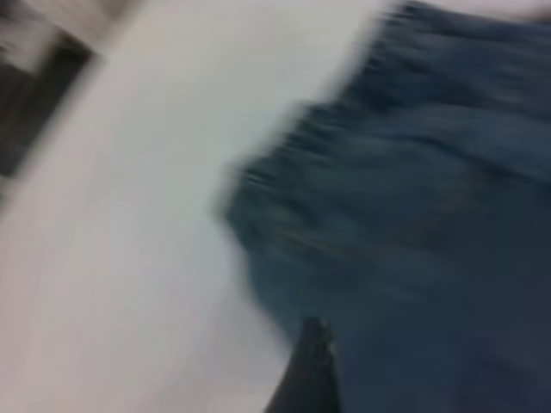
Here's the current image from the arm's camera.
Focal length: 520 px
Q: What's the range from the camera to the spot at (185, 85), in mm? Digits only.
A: 495
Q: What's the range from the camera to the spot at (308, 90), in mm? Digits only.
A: 384
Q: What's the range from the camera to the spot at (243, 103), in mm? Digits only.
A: 428
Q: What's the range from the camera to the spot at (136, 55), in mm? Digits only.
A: 580
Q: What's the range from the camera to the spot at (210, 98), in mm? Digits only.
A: 461
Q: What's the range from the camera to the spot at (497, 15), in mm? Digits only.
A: 307
